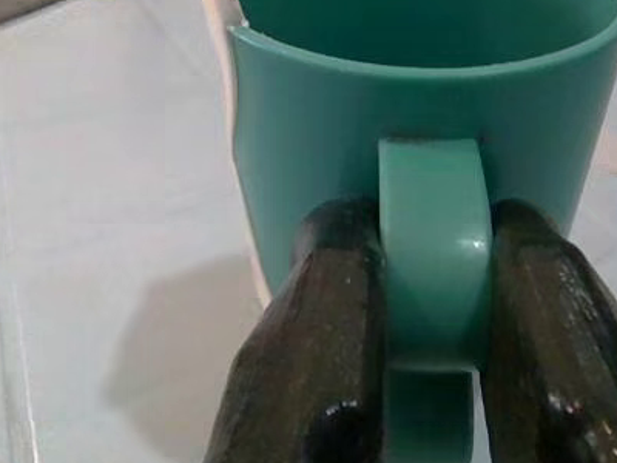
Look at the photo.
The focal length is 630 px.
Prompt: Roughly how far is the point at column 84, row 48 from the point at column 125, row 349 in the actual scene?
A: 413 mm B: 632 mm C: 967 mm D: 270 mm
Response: D: 270 mm

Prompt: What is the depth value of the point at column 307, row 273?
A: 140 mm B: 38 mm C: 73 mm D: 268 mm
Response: C: 73 mm

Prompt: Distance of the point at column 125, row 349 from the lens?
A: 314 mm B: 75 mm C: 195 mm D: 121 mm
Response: C: 195 mm

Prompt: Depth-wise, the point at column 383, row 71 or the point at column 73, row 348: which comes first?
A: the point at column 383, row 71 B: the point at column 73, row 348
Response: A: the point at column 383, row 71

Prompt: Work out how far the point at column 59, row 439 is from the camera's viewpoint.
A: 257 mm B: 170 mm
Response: B: 170 mm

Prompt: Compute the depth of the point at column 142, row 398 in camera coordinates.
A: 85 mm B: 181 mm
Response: B: 181 mm

